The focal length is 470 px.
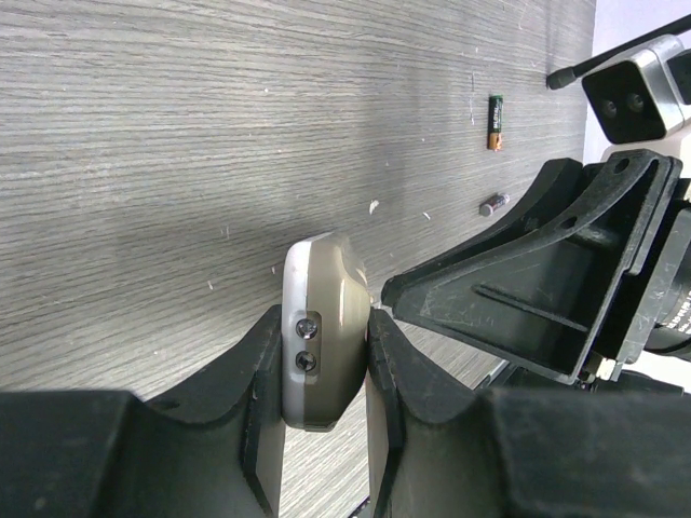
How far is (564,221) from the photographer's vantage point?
189 millimetres

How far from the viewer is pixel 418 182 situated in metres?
0.307

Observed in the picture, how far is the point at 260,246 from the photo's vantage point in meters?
0.206

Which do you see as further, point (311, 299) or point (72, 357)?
point (72, 357)

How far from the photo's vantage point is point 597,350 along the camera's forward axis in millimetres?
201

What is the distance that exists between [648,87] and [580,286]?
9.6cm

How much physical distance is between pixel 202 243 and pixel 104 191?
4.2cm

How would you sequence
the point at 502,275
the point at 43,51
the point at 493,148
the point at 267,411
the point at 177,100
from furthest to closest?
1. the point at 493,148
2. the point at 502,275
3. the point at 177,100
4. the point at 43,51
5. the point at 267,411

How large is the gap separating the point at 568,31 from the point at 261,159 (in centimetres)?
49.0

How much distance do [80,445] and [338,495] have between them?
0.280 metres

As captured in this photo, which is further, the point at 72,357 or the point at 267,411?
the point at 72,357

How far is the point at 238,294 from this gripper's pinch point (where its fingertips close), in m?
0.063

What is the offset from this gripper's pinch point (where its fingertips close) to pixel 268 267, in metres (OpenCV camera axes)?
(-0.027, -0.015, 0.062)

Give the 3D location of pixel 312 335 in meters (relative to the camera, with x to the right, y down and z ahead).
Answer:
(-0.008, 0.018, 0.112)

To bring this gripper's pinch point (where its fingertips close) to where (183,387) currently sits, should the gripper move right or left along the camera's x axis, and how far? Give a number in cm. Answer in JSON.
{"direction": "left", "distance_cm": 2.1}

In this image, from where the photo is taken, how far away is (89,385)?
6.02 inches

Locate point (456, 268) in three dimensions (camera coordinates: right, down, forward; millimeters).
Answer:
(47, 4, 200)

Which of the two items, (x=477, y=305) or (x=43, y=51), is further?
(x=477, y=305)

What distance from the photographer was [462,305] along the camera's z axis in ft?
0.655

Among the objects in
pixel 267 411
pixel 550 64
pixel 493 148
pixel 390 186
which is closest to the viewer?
pixel 267 411

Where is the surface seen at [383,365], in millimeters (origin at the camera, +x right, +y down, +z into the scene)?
(8, 22, 96)

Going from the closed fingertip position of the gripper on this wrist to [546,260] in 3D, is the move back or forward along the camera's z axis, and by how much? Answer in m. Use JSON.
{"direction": "forward", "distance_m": 0.044}

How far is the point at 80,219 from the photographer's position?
14.5 centimetres

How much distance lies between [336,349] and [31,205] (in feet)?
0.326

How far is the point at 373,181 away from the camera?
0.267 meters

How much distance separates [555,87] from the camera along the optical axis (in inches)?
19.36

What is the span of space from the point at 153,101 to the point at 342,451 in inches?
8.49
